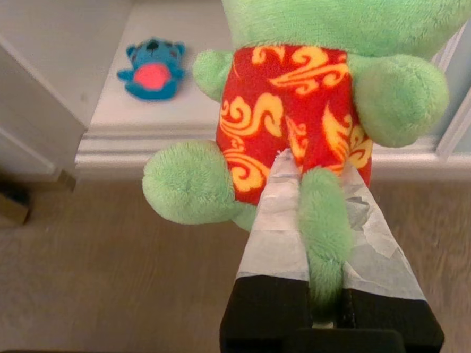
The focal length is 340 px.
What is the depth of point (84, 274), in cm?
75.2
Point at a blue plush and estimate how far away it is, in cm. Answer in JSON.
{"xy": [153, 78], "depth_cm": 78.3}
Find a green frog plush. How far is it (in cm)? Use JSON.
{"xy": [327, 86], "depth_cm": 13.0}
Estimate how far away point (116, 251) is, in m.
0.768
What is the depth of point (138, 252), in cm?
76.4
